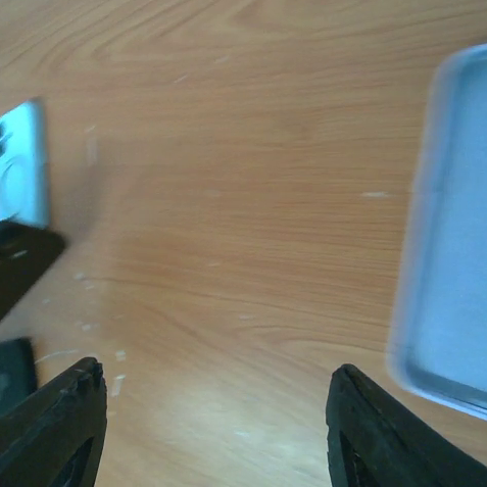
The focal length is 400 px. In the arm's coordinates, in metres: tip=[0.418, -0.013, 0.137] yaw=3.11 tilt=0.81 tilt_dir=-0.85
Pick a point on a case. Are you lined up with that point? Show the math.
Case: pixel (485, 222)
Spot straight below the gripper: (372, 319)
Error right in the picture ≈ 0.050 m
Error up in the picture ≈ 0.045 m
Picture right, in the arm's axes = (cos(yaw), sin(yaw)) = (cos(3.11), sin(3.11)) = (-1.000, 0.032)
Picture up, in the arm's axes = (-sin(yaw), cos(yaw)) = (-0.032, -1.000)
Move = error right · picture right + error up · picture up = 0.050 · (-1.000, 0.032) + 0.045 · (-0.032, -1.000) = (-0.051, -0.043) m
New position = tip + move = (0.418, -0.013) + (-0.051, -0.043) = (0.367, -0.056) m
Length of the move = √((-0.051)² + (-0.043)²) = 0.067 m
Lined up (within 0.02 m)? 0.067 ≥ 0.02, so no
